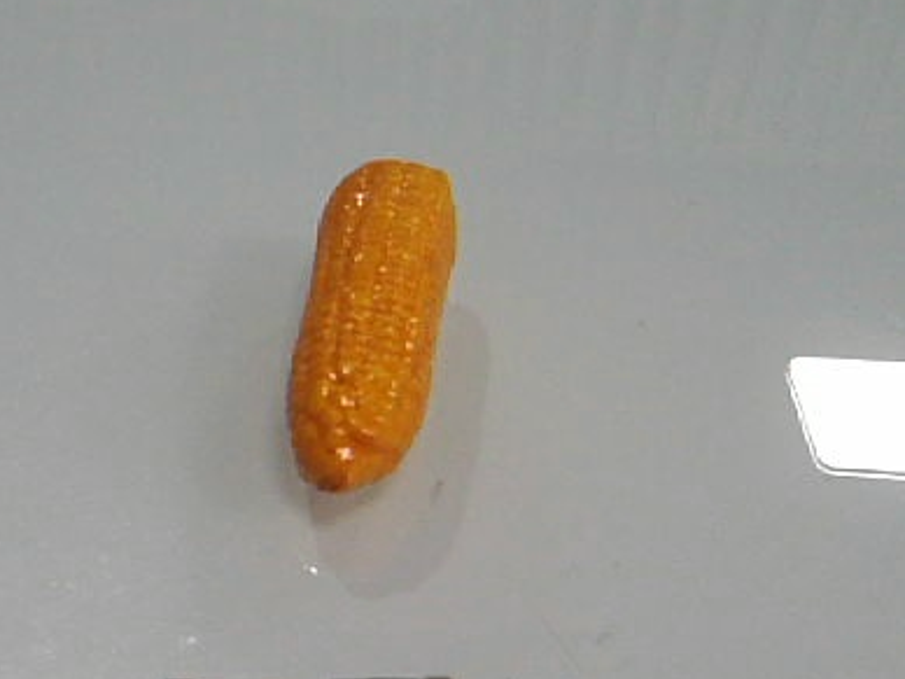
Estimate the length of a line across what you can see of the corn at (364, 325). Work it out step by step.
True size ≈ 3.9 cm
Endpoints: (304, 315), (440, 339)
Size in pixels = √((440 − 304)² + (339 − 315)²) = 138 px
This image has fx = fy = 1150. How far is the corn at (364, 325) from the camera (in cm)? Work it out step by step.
Distance = focal length × true size / size in pixels = 1150 × 3.9 / 138 = 32.5 cm
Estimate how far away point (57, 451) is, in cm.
33.0
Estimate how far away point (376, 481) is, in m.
0.321
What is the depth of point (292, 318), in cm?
37.9
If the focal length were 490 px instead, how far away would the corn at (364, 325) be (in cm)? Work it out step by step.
Distance = focal length × true size / size in pixels = 490 × 3.9 / 138 = 13.8 cm
